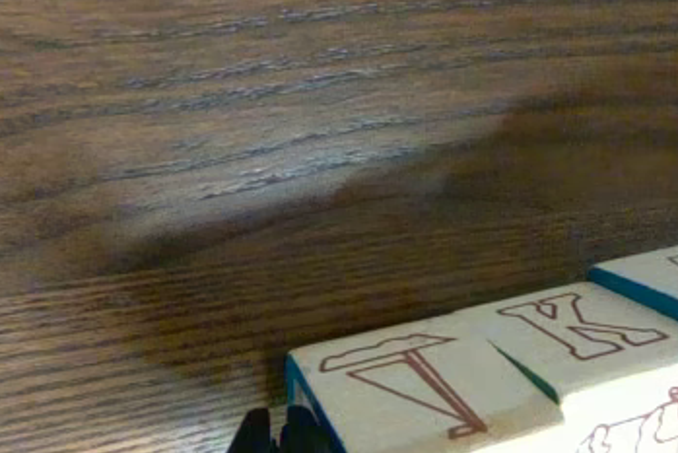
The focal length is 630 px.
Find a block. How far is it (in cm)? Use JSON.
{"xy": [626, 368], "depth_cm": 9.1}
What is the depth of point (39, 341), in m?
0.09
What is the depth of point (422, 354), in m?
0.10
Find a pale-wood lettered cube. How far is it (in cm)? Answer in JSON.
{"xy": [445, 428], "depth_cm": 8.4}
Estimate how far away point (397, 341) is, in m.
0.10
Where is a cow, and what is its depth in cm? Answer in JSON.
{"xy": [626, 450], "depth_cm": 9.3}
